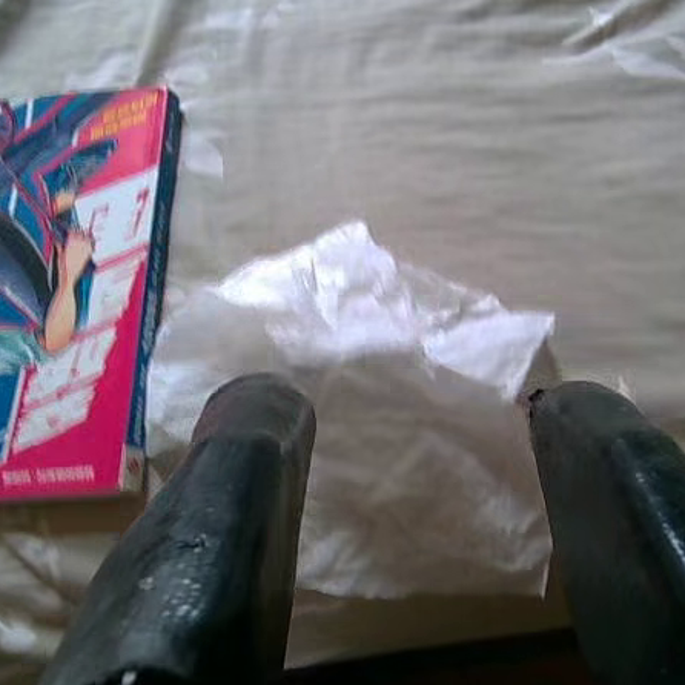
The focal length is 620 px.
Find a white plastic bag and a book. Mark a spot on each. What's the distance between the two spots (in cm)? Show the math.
White plastic bag: at (412, 364), depth ≈ 27.2 cm
Book: at (48, 191), depth ≈ 30.1 cm
Gap across the image ≈ 19.7 cm
Depth gap = 30.1 - 27.2 = 2.9 cm
Total distance = √(gap across the image² + depth gap²) = √(19.7² + 2.9²) = 19.9 cm
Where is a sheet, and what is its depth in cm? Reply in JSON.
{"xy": [671, 175], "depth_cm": 31.6}
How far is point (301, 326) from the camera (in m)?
0.27
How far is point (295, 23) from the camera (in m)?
0.36
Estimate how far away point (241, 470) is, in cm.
6.6
